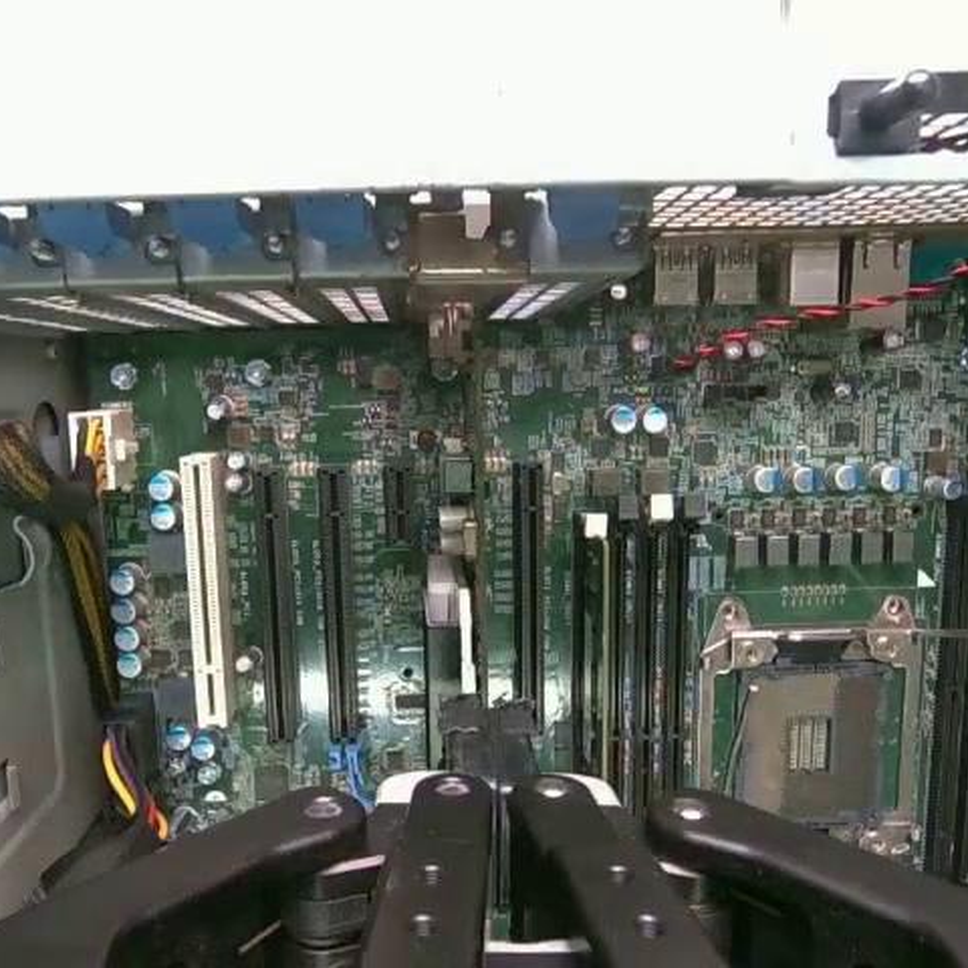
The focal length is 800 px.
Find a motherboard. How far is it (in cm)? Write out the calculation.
Pixel: (654, 523)
Opposite edges: (110, 554), (955, 559)
Span in pixels = √((955 − 110)² + (559 − 554)²) = 845 px
Actual span ≈ 27.9 cm
Depth = focal length × actual span ÷ span in pixels = 800 × 27.9 ÷ 845 = 26.4 cm
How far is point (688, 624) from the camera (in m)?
0.26
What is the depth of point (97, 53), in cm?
9.5
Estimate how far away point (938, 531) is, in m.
0.26
